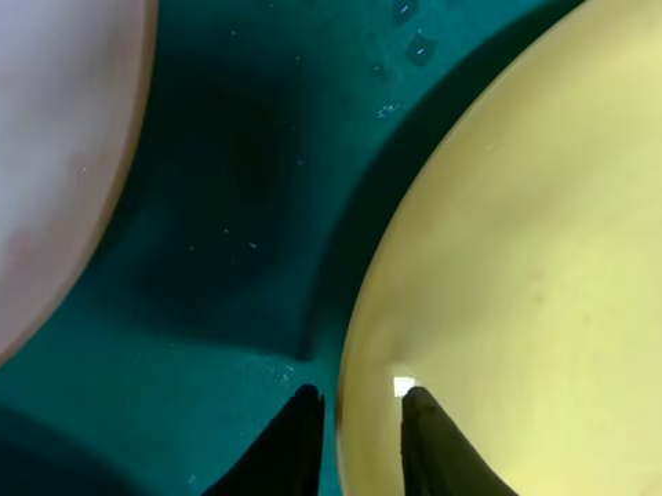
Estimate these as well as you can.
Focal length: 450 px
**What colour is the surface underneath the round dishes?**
Dark teal

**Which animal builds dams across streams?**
The beaver

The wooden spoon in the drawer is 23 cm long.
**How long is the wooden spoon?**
23 cm

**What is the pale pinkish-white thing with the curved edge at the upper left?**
It looks like part of a round plate or dish.

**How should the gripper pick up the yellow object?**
Pinch it gently by the rim

**If I'm looking through this camera, how far away is the plate near (582, 248)? Report lengths in centimetres. Answer in JSON.**
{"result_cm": 9.5}

